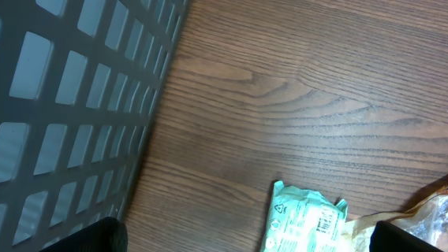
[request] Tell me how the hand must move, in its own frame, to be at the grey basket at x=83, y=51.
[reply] The grey basket is 8.2 centimeters left, 5.7 centimeters up and 6.7 centimeters forward.
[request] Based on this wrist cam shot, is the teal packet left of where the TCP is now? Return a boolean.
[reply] false
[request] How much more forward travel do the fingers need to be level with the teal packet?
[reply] Approximately 12.6 centimeters.
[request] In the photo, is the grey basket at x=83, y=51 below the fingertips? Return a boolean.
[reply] False.
